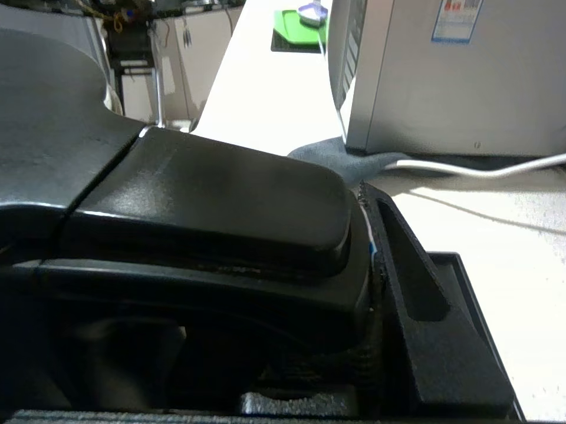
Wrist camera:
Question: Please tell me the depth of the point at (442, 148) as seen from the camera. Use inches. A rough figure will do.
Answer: About 21 inches.

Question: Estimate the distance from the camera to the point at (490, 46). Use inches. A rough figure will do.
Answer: About 17 inches.

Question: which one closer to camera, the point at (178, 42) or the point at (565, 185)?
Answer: The point at (565, 185).

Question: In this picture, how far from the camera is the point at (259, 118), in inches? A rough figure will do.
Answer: About 25 inches.

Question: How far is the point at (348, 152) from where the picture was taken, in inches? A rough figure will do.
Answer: About 21 inches.

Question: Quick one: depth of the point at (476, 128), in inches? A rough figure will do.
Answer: About 20 inches.

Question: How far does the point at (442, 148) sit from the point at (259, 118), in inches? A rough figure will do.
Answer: About 12 inches.

